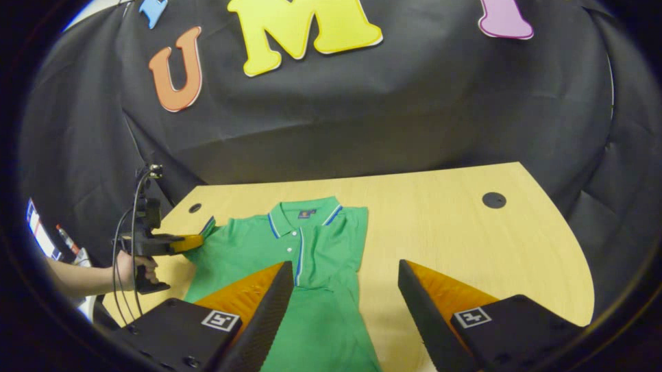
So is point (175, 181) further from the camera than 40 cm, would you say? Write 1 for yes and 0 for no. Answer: 1
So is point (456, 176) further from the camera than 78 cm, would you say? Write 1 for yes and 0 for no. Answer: 0
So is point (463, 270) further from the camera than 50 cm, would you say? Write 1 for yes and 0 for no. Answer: 0
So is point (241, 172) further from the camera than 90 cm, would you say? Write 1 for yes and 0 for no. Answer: 0
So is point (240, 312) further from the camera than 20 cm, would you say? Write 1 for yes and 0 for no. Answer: 0
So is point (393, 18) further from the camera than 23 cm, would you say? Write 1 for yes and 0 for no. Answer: 1
